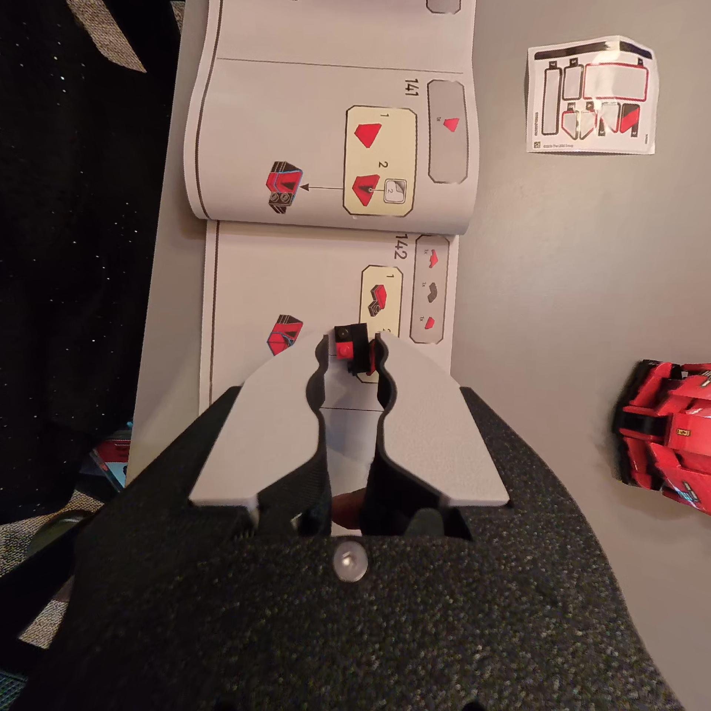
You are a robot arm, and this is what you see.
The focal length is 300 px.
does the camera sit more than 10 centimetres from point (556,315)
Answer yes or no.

yes

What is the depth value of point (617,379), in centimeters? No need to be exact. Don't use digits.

fifteen centimetres

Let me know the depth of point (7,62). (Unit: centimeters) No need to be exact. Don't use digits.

fourteen centimetres

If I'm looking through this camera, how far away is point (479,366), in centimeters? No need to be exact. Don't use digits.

fifteen centimetres

